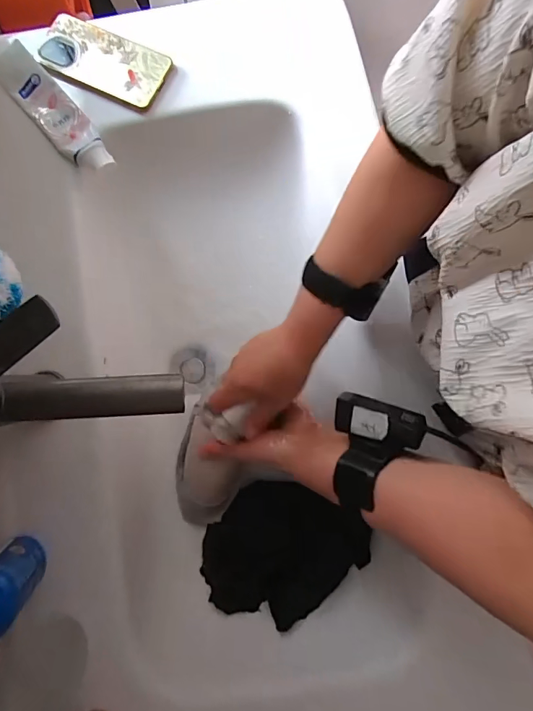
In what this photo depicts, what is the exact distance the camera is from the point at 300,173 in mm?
506

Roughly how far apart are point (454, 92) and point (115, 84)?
384 mm

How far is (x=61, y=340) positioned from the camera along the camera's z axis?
0.506 metres

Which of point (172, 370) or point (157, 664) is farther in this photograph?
point (172, 370)

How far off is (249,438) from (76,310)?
0.270 metres

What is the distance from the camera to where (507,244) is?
252 millimetres

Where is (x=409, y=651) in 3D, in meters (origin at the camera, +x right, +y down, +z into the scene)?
(0.127, 0.268, 0.474)

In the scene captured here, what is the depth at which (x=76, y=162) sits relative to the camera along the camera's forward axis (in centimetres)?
43.1

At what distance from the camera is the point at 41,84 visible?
415 millimetres

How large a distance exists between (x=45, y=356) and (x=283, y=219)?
35.0 centimetres

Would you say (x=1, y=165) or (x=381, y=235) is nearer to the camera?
(x=381, y=235)

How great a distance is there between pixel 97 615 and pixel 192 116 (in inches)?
21.15

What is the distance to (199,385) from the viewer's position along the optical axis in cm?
56.6

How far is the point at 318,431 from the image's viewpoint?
1.463 feet

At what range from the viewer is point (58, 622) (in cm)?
42.4

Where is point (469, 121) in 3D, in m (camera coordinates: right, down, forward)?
(0.117, -0.139, 0.243)

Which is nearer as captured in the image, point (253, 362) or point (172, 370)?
point (253, 362)

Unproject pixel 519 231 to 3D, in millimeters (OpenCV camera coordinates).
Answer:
(135, -71, 240)

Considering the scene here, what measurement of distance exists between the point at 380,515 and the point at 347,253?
0.210m

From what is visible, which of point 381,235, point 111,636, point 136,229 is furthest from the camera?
point 136,229

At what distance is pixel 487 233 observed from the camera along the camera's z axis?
0.249 meters

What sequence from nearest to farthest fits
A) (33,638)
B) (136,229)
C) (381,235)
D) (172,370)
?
(381,235) → (33,638) → (136,229) → (172,370)
